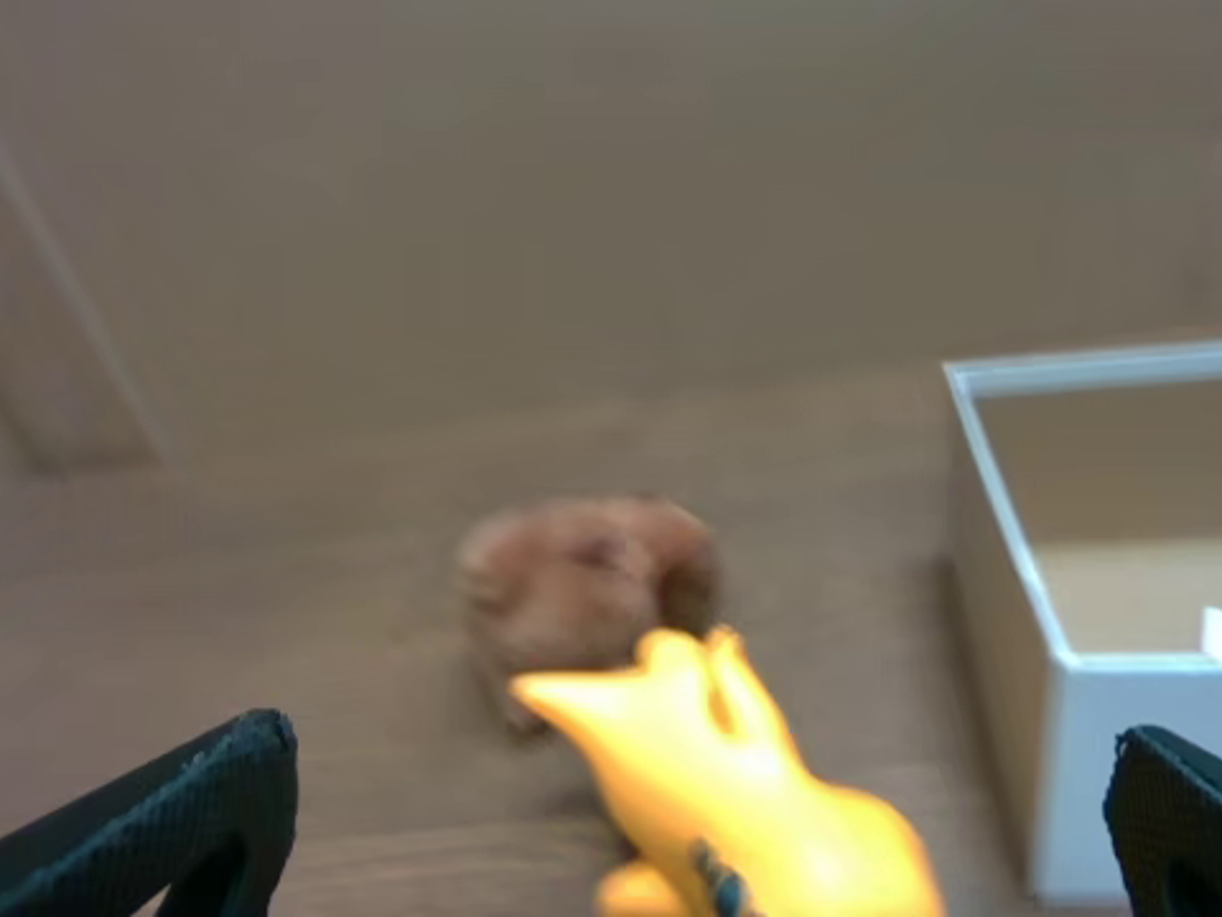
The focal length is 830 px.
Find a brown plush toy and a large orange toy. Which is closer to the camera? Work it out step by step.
Brown plush toy: pixel (586, 571), depth ≈ 33.8 cm
Large orange toy: pixel (767, 841), depth ≈ 21.9 cm
Comparison: 21.9 < 33.8
Closer: large orange toy
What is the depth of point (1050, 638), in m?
0.220
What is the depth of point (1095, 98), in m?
0.541
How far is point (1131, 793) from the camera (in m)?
0.092
